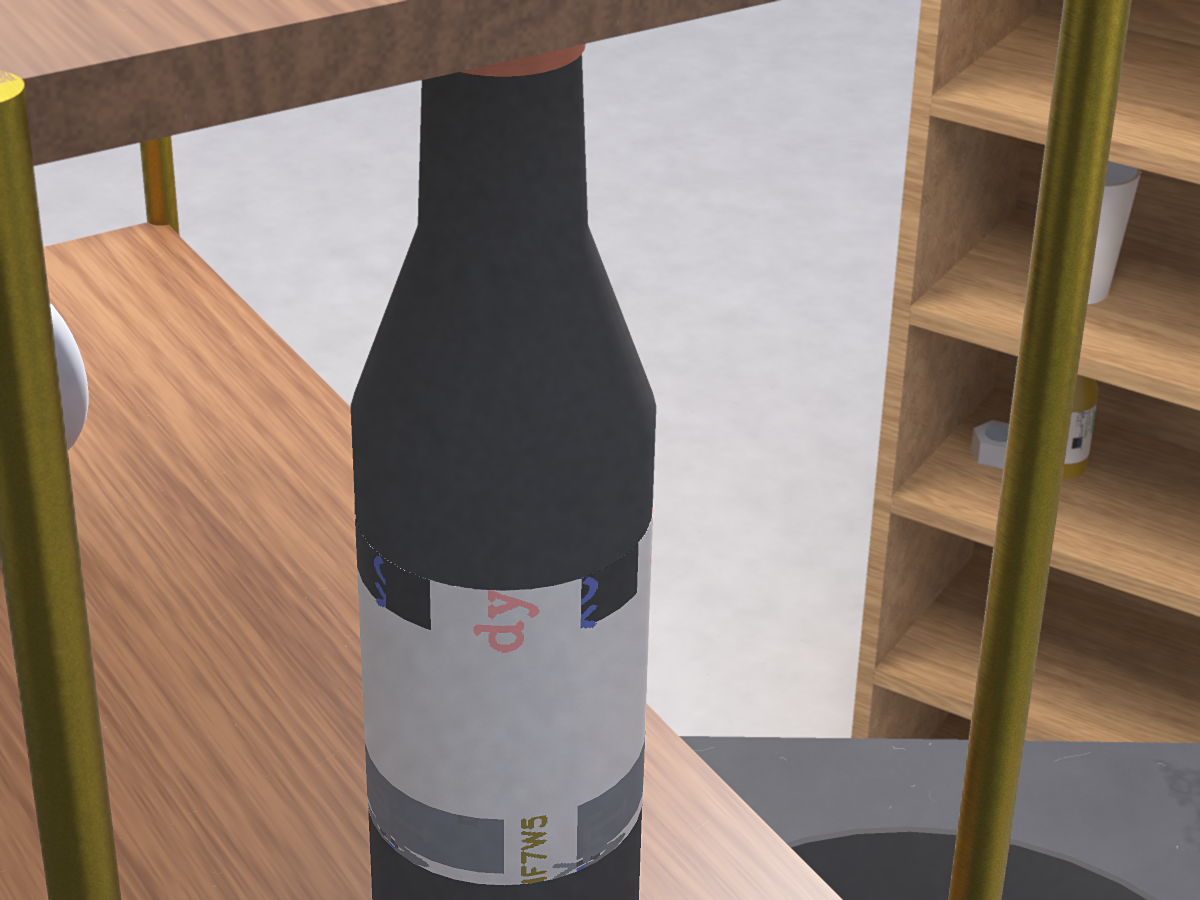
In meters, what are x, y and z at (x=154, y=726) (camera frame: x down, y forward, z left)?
(0.069, 0.600, 0.112)

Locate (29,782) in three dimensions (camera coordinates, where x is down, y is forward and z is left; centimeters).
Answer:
(8.1, 58.1, 13.9)

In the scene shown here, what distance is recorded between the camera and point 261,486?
0.693 m

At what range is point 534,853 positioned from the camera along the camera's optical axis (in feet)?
1.612

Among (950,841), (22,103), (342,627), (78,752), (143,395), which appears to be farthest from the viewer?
(950,841)

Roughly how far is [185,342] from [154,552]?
4.64 inches

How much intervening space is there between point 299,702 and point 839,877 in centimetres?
35.6

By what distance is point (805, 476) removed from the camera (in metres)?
2.622

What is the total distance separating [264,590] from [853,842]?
0.338 meters

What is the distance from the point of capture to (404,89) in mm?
3485

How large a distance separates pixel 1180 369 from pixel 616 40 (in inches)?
79.56

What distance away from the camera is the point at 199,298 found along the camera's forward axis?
2.587 ft

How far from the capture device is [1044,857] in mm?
901

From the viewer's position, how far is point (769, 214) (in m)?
3.162

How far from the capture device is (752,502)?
2.576 meters

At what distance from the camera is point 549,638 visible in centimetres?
46.3

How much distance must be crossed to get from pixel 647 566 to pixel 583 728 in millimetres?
35

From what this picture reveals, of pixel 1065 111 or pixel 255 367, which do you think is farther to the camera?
pixel 255 367

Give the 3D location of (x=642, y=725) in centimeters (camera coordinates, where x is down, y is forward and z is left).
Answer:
(5.8, 50.2, -0.9)

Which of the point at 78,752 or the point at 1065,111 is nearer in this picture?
the point at 78,752

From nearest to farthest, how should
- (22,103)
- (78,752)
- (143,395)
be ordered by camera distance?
1. (22,103)
2. (78,752)
3. (143,395)

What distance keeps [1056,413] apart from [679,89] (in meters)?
3.114

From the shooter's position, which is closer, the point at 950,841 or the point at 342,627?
the point at 342,627
